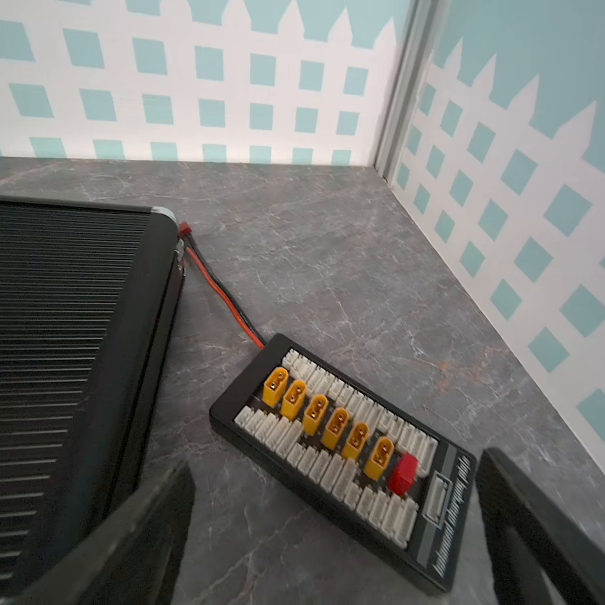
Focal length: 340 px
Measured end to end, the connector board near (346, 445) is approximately 6 inches.
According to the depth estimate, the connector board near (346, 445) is 7 inches from the camera.
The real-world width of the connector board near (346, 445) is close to 3 inches.
